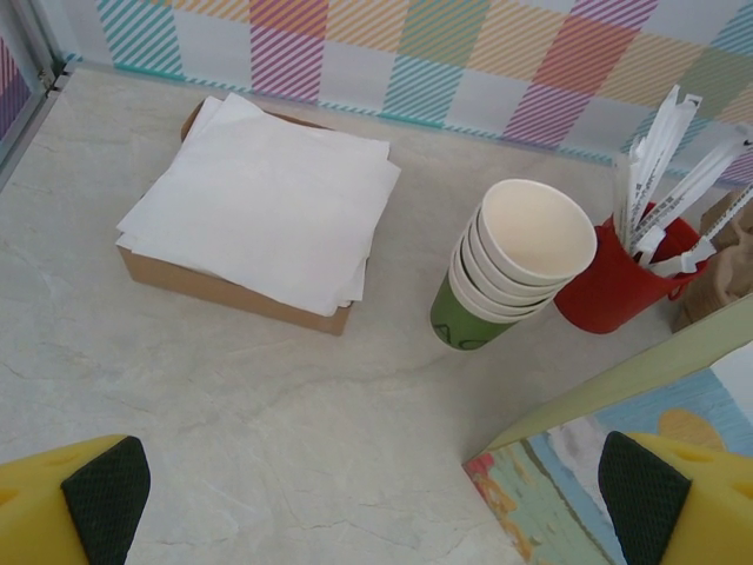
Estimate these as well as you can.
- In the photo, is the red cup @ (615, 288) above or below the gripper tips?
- Above
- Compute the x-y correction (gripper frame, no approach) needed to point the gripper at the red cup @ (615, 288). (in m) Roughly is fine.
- Right by 0.24 metres, then down by 0.12 metres
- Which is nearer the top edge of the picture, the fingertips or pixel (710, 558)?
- The fingertips
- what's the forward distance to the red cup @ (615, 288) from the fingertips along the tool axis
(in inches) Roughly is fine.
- ~13 inches
